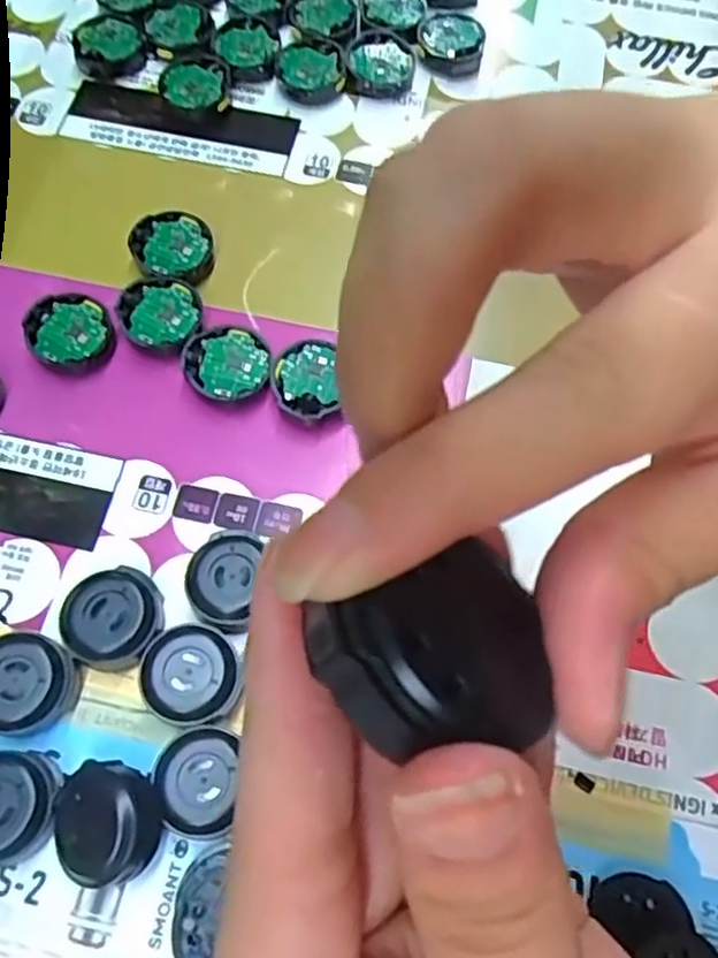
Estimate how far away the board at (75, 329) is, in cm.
27.7
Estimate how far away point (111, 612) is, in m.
0.230
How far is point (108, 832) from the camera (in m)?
0.200
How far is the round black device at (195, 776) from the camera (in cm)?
21.9
